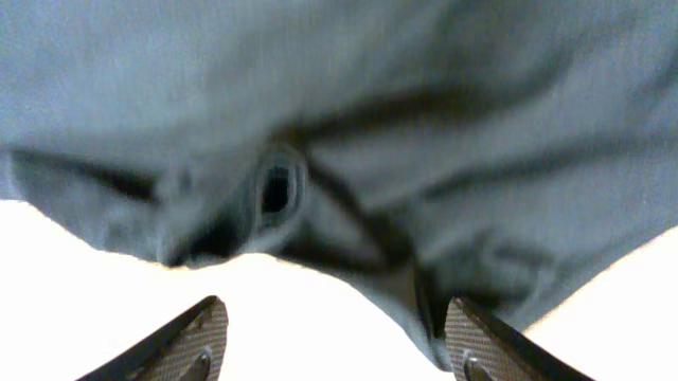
Question: From this vantage point, how far off is the spot at (54,57)? A rough figure will do.
Answer: Approx. 6 in.

Question: From this vantage point, how far off is the spot at (506,300)? A rough figure will do.
Answer: Approx. 7 in.

Question: From this vantage point, how far off is the spot at (423,251)? A rough figure will do.
Answer: Approx. 7 in.

Question: From this vantage point, how far off is the spot at (466,149)? A rough figure will do.
Answer: Approx. 6 in.

Question: From this vantage point, how far off is the spot at (237,192)? A rough figure will do.
Answer: Approx. 7 in.

Question: From this vantage point, how far off is the spot at (234,203)? A rough figure will do.
Answer: Approx. 7 in.

